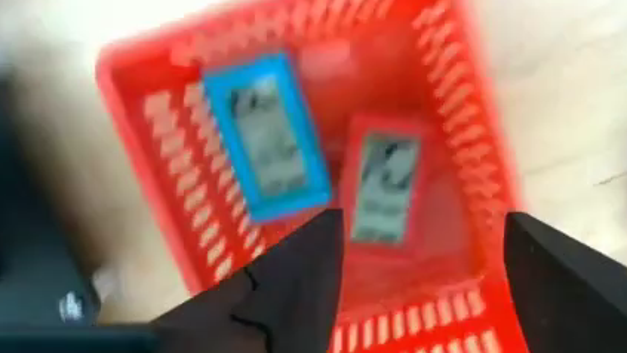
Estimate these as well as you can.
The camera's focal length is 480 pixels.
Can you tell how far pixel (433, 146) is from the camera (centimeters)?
approx. 19.9 centimeters

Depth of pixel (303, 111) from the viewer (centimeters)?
approx. 19.3 centimeters

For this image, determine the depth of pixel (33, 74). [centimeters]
approx. 21.8 centimeters

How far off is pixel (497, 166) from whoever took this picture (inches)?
approx. 5.7 inches

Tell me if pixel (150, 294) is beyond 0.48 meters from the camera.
no

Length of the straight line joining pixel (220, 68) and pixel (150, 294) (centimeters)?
approx. 11.6 centimeters

